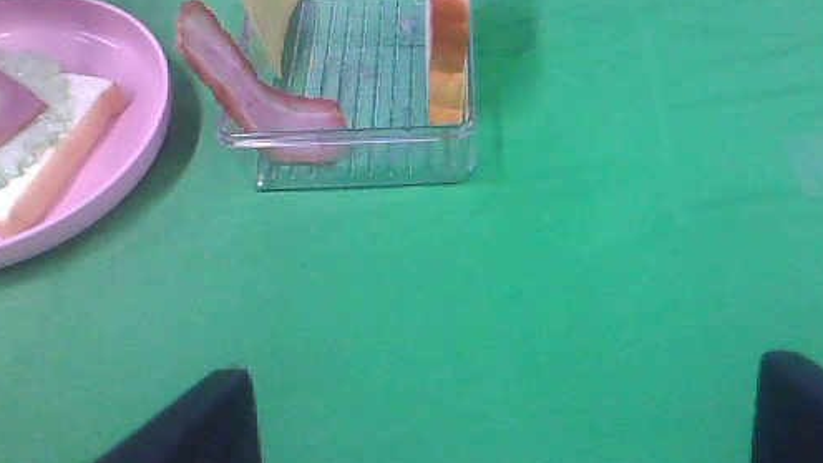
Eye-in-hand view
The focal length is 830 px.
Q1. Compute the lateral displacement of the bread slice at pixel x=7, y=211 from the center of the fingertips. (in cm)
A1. left 24.0 centimetres

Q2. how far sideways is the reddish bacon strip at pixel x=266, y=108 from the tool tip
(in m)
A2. left 0.117 metres

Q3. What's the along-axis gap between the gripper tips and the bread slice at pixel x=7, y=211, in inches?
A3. approximately 11.7 inches

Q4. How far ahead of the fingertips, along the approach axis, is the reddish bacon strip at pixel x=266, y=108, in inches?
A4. approximately 13.3 inches

